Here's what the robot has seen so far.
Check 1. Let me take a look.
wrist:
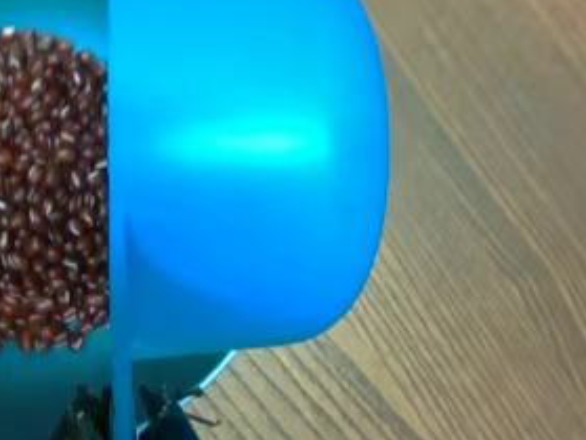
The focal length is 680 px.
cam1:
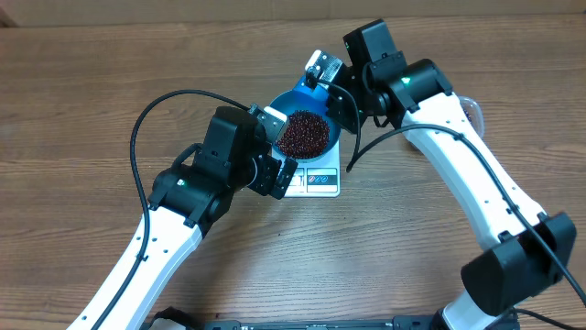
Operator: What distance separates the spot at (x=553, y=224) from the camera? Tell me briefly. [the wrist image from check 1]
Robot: The depth of the spot at (x=553, y=224) is 37.9 cm.
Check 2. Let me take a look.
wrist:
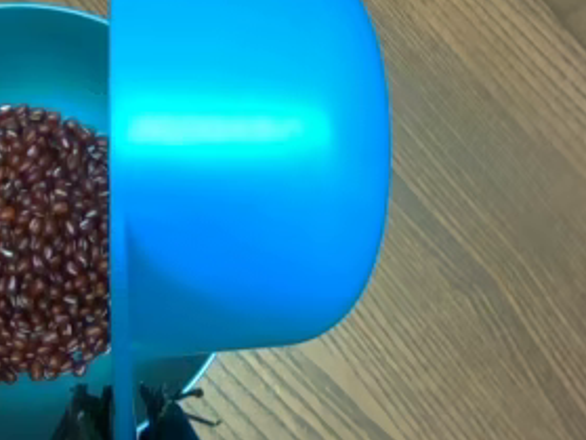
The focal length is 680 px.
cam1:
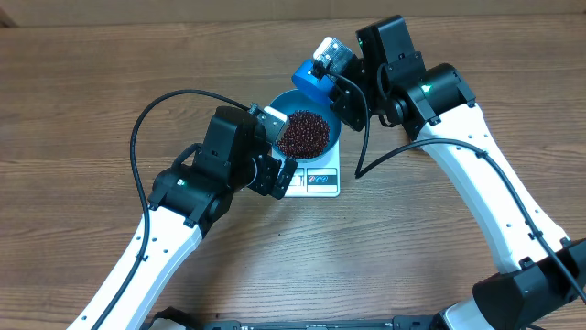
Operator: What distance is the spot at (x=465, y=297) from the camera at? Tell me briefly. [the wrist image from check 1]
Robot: The distance between the lens and the spot at (x=465, y=297) is 35.8 cm.
